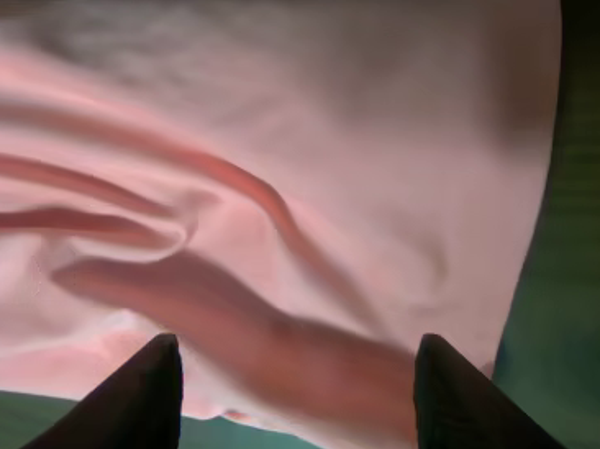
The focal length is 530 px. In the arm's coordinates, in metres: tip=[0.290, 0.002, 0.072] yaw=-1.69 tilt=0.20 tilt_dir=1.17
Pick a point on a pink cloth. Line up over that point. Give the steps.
Pink cloth: at (297, 133)
Going straight down, the gripper lands at: (344, 213)
Error right in the picture ~ -0.014 m
Error up in the picture ~ 0.025 m
Picture right, in the arm's axes = (cos(yaw), sin(yaw)) = (cos(-1.69), sin(-1.69)) = (-0.119, -0.993)
Picture up, in the arm's axes = (-sin(yaw), cos(yaw)) = (0.993, -0.119)
Move = error right * picture right + error up * picture up = -0.014 * (-0.119, -0.993) + 0.025 * (0.993, -0.119) = (0.026, 0.011) m
Target = tip + move = (0.290, 0.002) + (0.026, 0.011) = (0.316, 0.013) m
Length of the move = sqrt(0.026**2 + 0.011**2) = 0.028 m
Lined up already (within 0.02 m)? 0.028 >= 0.02, so no
